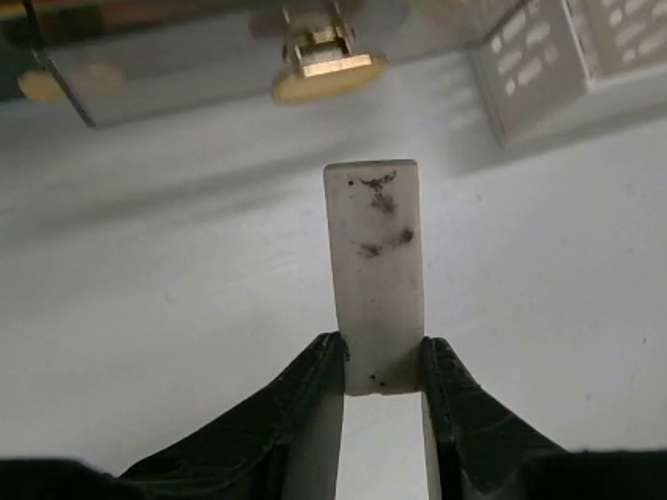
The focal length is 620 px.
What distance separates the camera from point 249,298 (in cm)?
31.5

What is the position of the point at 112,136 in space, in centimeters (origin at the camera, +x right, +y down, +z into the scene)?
(-10.5, -5.4, 31.3)

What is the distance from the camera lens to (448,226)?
338mm

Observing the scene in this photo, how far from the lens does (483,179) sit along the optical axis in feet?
1.132

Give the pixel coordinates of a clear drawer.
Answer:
[133,44]

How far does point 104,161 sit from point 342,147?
0.383 feet

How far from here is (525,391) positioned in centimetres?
33.5

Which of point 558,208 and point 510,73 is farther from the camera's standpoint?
point 558,208

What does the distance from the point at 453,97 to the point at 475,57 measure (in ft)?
0.086

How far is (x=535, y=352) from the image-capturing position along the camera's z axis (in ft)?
1.110

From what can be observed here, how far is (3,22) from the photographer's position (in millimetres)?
235

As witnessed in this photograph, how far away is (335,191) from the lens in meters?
0.134

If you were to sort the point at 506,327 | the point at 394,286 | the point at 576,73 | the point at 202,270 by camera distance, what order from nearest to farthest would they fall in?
the point at 394,286
the point at 576,73
the point at 202,270
the point at 506,327

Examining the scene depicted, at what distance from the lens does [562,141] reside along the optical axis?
35.7 cm

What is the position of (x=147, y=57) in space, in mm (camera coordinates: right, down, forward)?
(-53, -55, 186)

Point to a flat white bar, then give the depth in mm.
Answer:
(376, 250), 136 mm

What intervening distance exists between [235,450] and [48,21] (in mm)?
214

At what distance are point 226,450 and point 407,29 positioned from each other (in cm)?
17.4

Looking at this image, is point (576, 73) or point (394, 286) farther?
point (576, 73)
